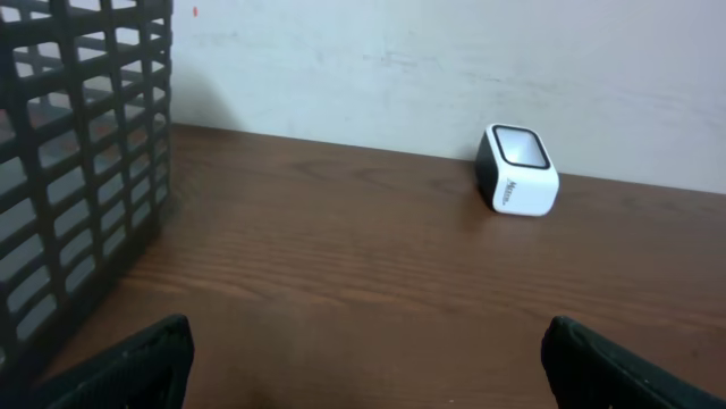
### Who's closer to the camera, the spot at pixel <408, 50> or the spot at pixel <77, 78>?
spot at pixel <77, 78>

### How far does the spot at pixel <391, 333> lie from the point of view of this shot in cm? Just the number.
30.3

### Compute the depth of the spot at pixel <478, 34> in camera coordinates. In cm, please. Just the number.
51.6

### The spot at pixel <585, 343> or the spot at pixel <576, 223>, which one's closer?
spot at pixel <585, 343>

### Q: distance between the spot at pixel <408, 50> and the spot at pixel <478, 34> in cm? Just the number.
10.0

### How much is the distance from the spot at pixel <391, 333> to the spot at pixel <77, 78> in cm? Just the number.
26.9

### If you stretched a string from the spot at pixel <643, 240> straight to the spot at pixel <576, 223>, how long would it be in cm? Just the number.
9.3

### how far away is the spot at pixel <643, 240> from the camera in this shot
In cm, please. Just the number.
50.6

